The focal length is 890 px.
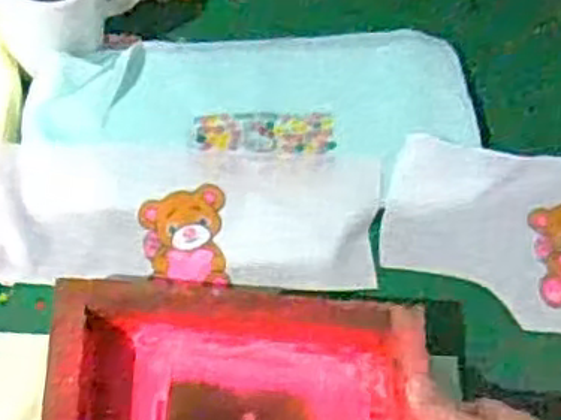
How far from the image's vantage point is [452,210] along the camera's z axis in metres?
0.677

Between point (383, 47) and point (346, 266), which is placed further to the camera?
point (383, 47)

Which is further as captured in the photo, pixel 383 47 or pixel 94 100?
pixel 383 47

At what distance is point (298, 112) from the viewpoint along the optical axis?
2.223 feet

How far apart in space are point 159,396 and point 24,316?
0.109 metres

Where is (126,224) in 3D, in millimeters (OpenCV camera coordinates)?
(-109, 11, 625)

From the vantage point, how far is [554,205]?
0.698 meters

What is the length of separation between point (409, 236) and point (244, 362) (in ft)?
0.494

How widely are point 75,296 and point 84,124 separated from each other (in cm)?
15.3

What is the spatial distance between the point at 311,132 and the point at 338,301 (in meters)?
0.139

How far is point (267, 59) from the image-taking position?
686 mm

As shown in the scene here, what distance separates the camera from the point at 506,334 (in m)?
0.653

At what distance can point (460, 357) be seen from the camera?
63.7cm

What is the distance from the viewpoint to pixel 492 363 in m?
0.640

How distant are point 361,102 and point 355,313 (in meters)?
0.173

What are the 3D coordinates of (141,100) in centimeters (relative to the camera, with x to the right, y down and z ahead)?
(-10.3, -7.9, 65.4)

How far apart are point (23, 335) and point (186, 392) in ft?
0.383

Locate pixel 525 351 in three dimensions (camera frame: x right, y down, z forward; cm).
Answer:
(16.4, 9.9, 65.1)

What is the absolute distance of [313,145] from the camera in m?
0.670

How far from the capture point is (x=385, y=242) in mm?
660
